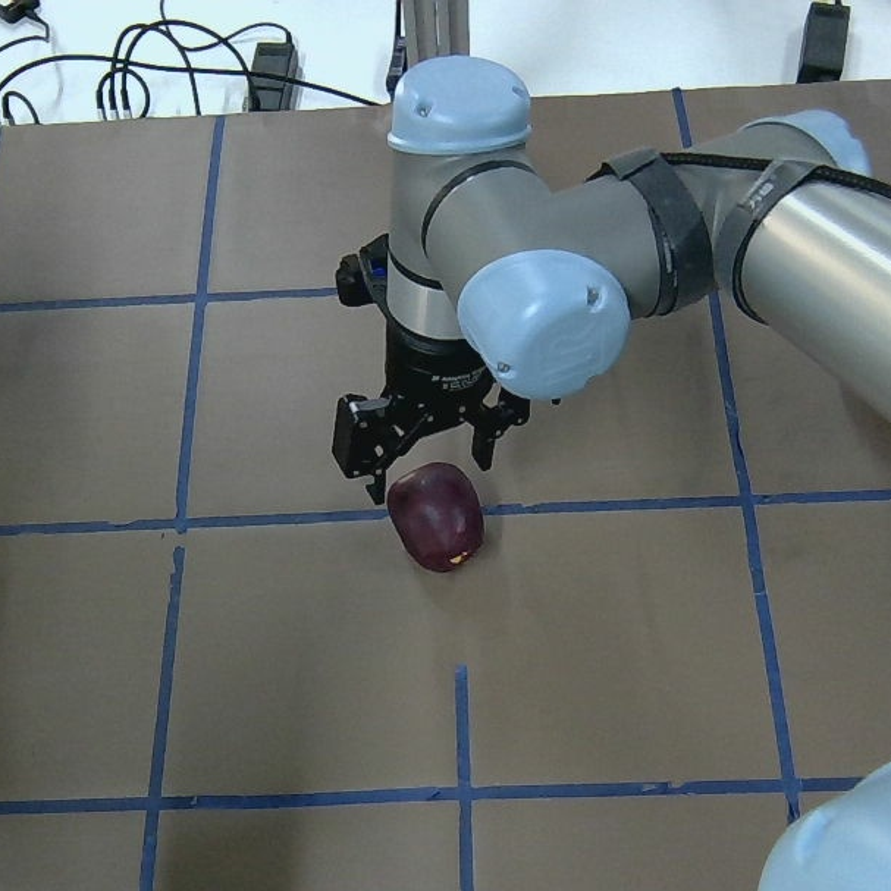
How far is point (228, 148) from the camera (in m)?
1.072
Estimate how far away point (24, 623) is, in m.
0.864
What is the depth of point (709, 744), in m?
0.793
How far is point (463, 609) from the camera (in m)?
0.846
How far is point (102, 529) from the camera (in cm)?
89.9
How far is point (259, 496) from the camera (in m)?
0.903
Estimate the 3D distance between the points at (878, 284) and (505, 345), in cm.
16.6
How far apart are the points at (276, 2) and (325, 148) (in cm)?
35.1
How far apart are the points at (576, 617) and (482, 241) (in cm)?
40.5
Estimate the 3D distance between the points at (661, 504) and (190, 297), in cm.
49.0
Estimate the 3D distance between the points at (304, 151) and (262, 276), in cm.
16.2
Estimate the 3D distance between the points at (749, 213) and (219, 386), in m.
0.580
